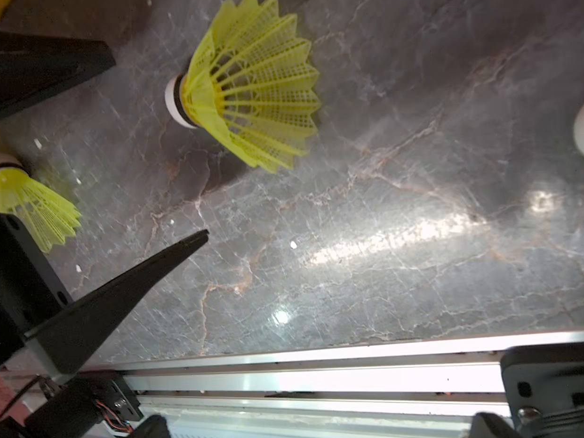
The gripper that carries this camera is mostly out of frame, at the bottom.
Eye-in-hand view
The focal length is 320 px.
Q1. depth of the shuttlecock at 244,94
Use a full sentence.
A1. Measured from the camera, the shuttlecock at 244,94 is 16.9 cm away.

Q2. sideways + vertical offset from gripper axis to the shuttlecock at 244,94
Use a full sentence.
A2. The alignment correction needed for the shuttlecock at 244,94 in gripper coordinates is 4.1 cm left and 8.3 cm up.

